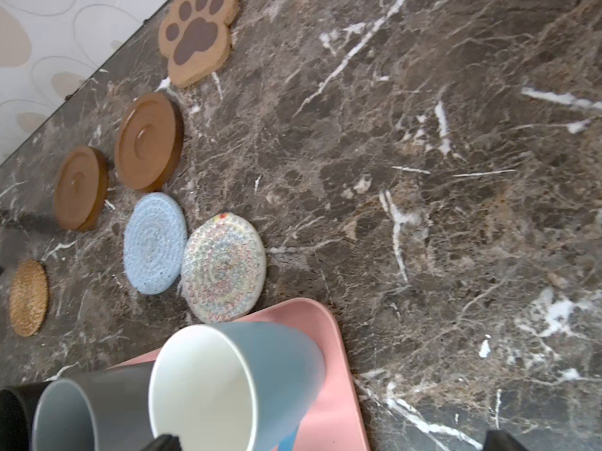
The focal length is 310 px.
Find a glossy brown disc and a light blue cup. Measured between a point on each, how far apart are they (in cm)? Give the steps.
Glossy brown disc: at (151, 130), depth ≈ 36.9 cm
Light blue cup: at (219, 379), depth ≈ 22.6 cm
Gap in the image plane ≈ 26.3 cm
Depth gap = 36.9 - 22.6 = 14.3 cm
Straight-line distance = √(gap in the image plane² + depth gap²) = √(26.3² + 14.3²) = 29.9 cm
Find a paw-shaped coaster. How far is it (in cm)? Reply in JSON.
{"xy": [195, 33], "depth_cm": 35.0}
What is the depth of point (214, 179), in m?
0.331
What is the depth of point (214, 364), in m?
0.221
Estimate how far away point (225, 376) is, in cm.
23.0
